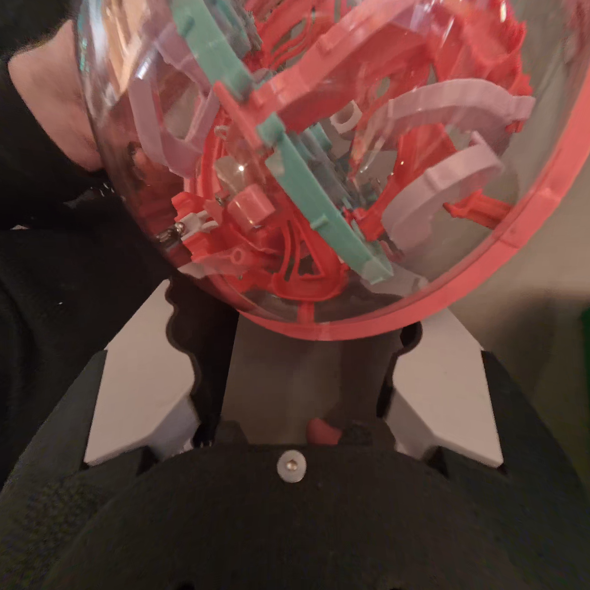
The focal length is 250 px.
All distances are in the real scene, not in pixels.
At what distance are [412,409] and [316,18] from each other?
109 millimetres

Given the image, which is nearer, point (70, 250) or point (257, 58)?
point (257, 58)

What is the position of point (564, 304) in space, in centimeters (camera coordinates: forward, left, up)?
(13.0, -14.1, -0.5)

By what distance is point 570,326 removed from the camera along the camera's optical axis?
12.6cm

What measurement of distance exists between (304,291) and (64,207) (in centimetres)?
29.7

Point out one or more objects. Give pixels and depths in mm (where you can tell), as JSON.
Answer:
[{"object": "maze ball", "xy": [303, 143]}, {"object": "dark sleeve", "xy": [31, 154], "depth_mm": 185}, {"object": "small silvery ball", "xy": [180, 227], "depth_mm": 86}]

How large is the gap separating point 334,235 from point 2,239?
295 mm

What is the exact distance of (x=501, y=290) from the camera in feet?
0.46

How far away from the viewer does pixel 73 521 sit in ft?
0.15

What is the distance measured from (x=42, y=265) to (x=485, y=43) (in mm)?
297

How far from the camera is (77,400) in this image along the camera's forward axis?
65mm

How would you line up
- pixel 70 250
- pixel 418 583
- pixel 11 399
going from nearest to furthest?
pixel 418 583
pixel 11 399
pixel 70 250

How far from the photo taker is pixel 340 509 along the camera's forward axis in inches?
1.72

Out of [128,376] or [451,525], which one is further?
[128,376]

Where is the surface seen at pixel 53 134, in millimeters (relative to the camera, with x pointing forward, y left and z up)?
(179, 175, 116)

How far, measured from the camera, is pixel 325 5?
62 millimetres

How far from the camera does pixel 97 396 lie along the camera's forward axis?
0.07 metres

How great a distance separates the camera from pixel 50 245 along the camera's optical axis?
223 millimetres
